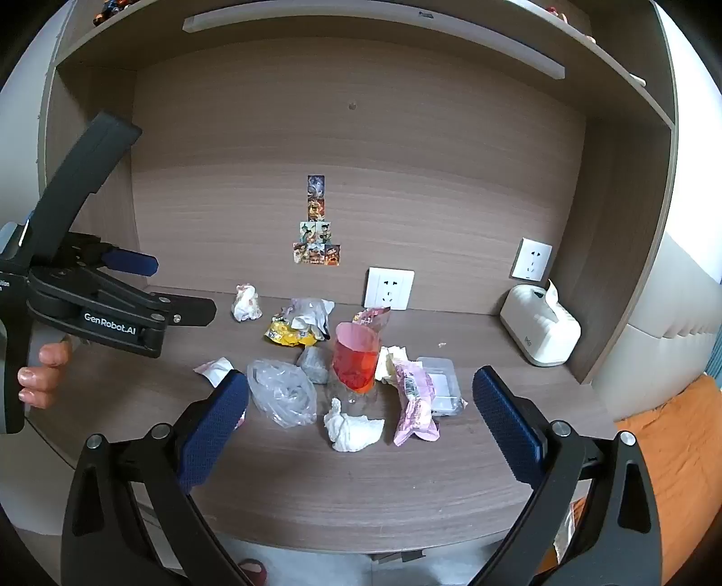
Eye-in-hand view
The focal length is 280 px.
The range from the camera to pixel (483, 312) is 0.555 m.
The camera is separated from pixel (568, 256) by 0.439 m.
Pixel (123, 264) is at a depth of 0.166 m.
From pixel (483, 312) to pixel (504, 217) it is 0.210 m.
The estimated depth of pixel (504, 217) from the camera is 0.447 m.
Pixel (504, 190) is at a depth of 0.420 m.
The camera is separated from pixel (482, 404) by 0.100 m.
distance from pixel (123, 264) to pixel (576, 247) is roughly 0.673 m
